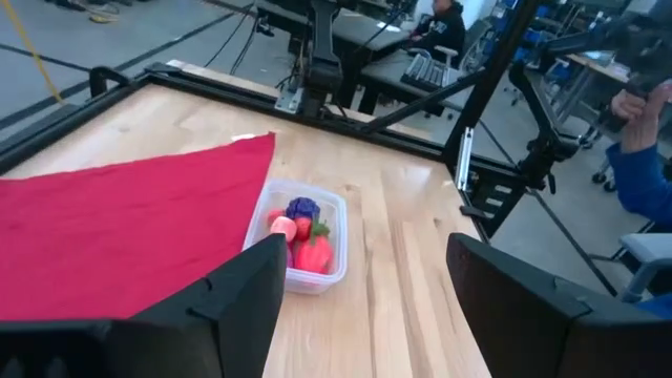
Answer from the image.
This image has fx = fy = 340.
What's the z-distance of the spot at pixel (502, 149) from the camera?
132.5 in
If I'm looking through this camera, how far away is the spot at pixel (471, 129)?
32.2 in
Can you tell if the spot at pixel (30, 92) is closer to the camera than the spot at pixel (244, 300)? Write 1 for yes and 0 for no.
0
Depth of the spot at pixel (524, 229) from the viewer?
95.8 in
